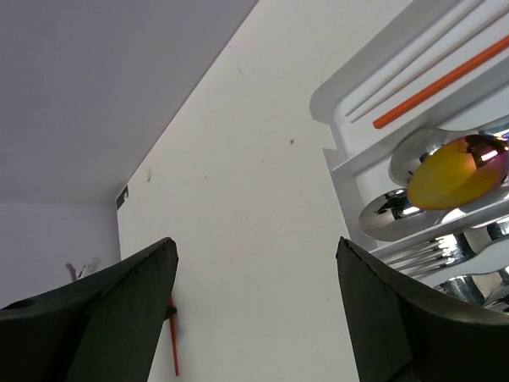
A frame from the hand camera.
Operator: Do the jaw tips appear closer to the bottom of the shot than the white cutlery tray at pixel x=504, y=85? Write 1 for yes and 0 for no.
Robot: 1.
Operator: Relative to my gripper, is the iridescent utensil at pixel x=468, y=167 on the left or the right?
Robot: Right for the iridescent utensil at pixel x=468, y=167.
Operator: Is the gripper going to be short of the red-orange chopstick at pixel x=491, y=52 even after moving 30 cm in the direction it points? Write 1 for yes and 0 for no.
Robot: 0
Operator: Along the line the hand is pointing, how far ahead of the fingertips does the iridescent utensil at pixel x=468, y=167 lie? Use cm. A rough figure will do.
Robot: Looks like 7 cm.
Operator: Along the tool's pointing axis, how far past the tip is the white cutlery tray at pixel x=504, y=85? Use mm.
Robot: Approximately 126 mm.
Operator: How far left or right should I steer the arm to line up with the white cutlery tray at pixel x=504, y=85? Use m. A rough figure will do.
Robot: That's 0.17 m right.
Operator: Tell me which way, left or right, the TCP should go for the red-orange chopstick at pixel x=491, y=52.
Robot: Right, no doubt.
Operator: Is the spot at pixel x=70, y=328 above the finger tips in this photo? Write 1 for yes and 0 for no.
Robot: 0.
